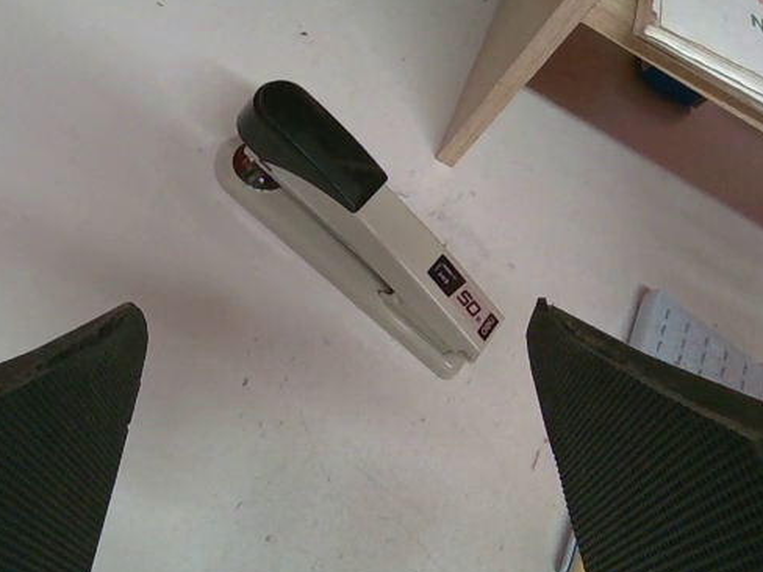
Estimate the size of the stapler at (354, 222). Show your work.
Actual size ≈ 13.9 cm
Edges: (238, 116), (486, 341)
Size in pixels = √((486 - 238)² + (341 - 116)²) = 335 px
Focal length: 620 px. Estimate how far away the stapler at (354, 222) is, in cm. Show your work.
Distance = focal length × actual size / size in pixels = 620 × 13.9 / 335 = 25.7 cm
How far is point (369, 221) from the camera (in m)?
0.25
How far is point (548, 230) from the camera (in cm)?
34.2
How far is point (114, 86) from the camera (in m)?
0.29
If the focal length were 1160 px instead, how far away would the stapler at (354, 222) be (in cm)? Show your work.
Distance = focal length × actual size / size in pixels = 1160 × 13.9 / 335 = 48.1 cm
